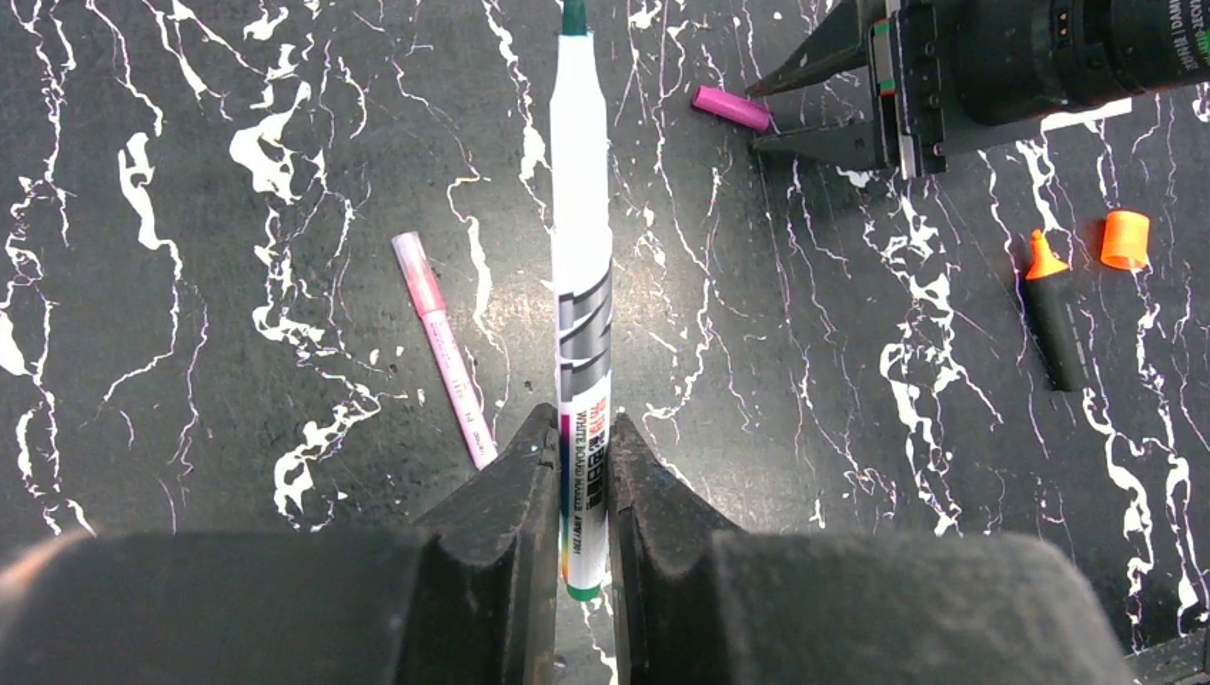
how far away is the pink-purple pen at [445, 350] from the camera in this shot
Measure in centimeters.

28.7 cm

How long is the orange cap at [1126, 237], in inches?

1.5 in

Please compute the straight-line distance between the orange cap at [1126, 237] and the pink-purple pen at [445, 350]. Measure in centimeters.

42.0 cm

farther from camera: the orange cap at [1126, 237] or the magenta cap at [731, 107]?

The orange cap

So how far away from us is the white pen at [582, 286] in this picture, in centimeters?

10.0 cm

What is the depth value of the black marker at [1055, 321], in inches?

14.4 in

